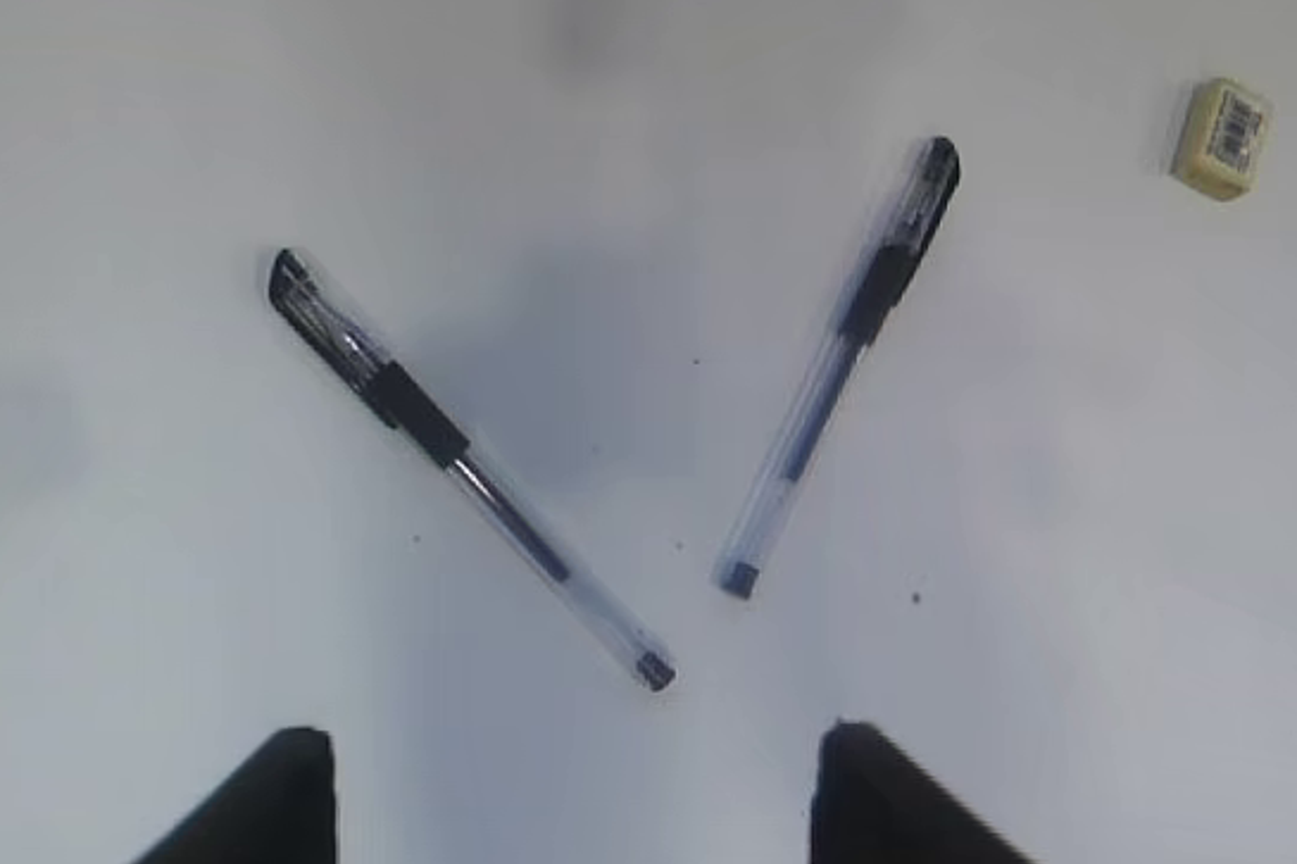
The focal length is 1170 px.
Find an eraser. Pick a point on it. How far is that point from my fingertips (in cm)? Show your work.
Where the fingertips would meet: pixel (577, 808), depth ≈ 12.0 cm
Eraser: pixel (1222, 134), depth ≈ 36.2 cm
Ahead = object depth - fingertip depth = 36.2 - 12.0 = 24.2 cm
Right of the fingertips ≈ 20.2 cm
Down from the fingertips ≈ -14.4 cm
Straight-line distance = √(ahead² + right² + down²) = √(24.2² + 20.2² + (-14.4)²) = 34.7 cm
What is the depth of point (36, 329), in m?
0.289
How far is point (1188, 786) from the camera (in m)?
0.357
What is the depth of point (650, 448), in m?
0.324
